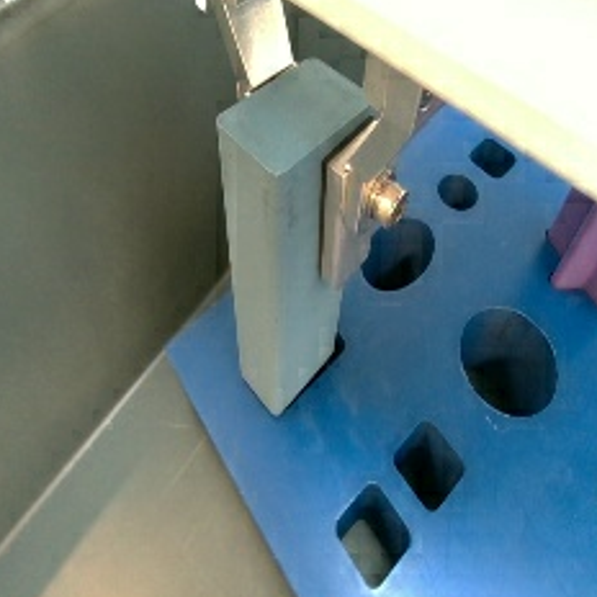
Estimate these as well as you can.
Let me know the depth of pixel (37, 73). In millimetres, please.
173 millimetres

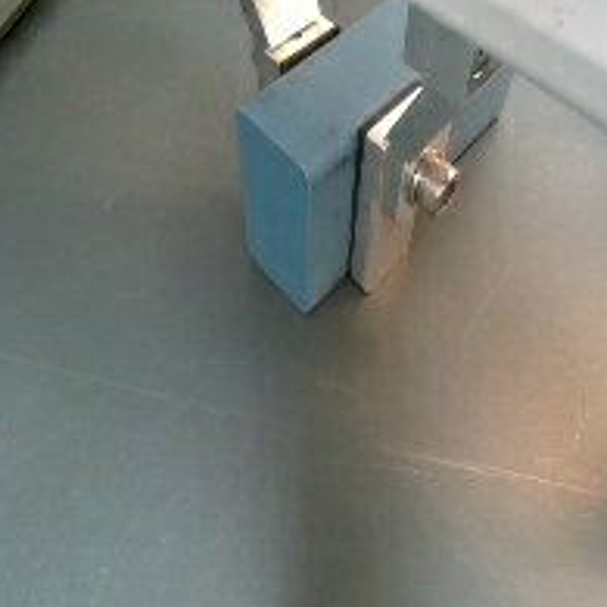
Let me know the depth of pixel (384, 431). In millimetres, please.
122 millimetres

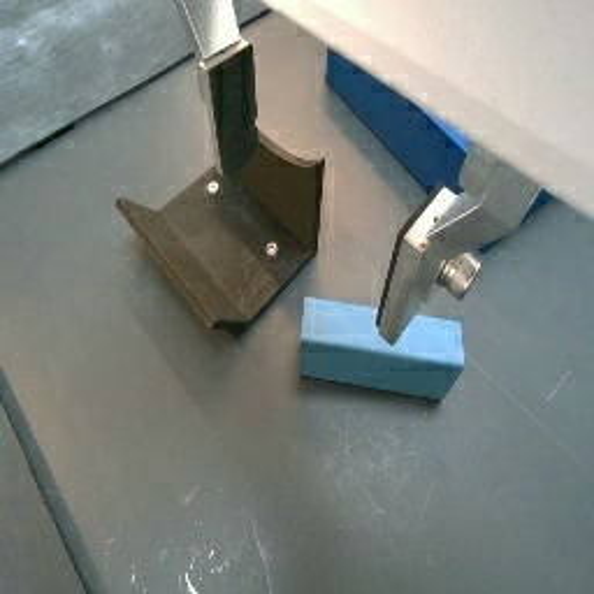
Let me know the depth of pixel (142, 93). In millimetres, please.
399 millimetres

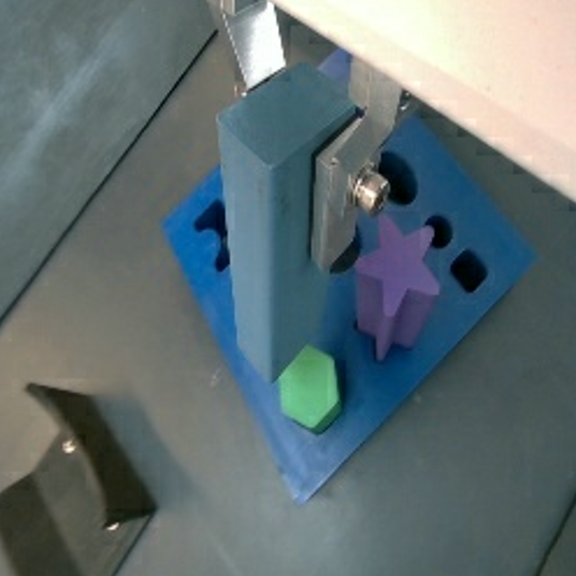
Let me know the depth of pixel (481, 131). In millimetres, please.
70 millimetres

